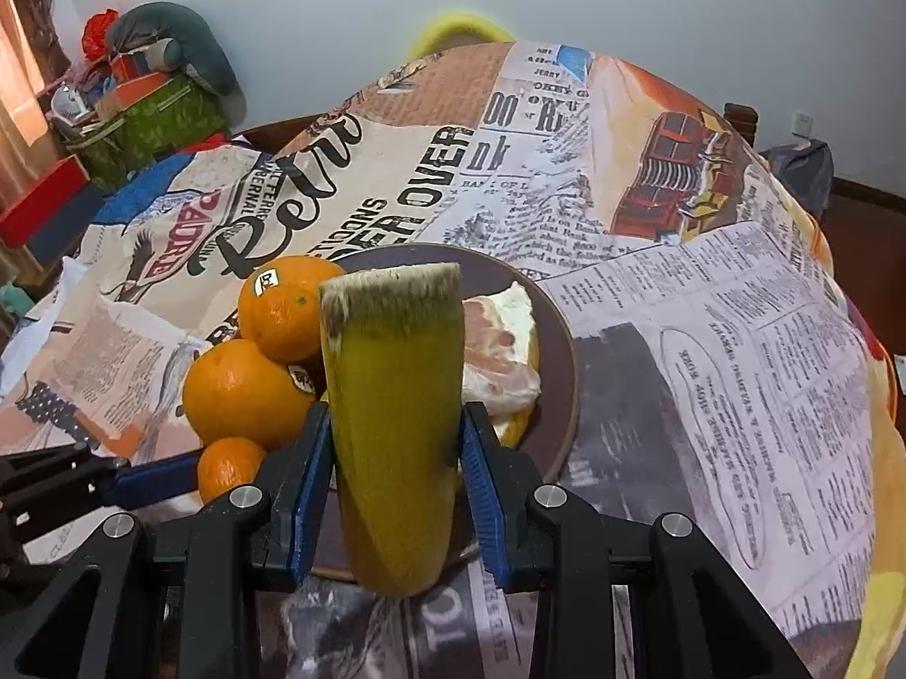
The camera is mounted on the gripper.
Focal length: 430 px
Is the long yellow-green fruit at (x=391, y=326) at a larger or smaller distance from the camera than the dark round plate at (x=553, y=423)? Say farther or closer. closer
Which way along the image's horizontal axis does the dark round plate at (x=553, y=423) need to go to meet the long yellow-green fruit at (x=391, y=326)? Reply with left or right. left
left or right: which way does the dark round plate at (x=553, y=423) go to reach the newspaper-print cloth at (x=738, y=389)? right
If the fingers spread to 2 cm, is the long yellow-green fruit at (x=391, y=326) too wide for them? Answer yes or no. yes
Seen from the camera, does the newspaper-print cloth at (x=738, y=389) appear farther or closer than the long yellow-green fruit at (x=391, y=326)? farther
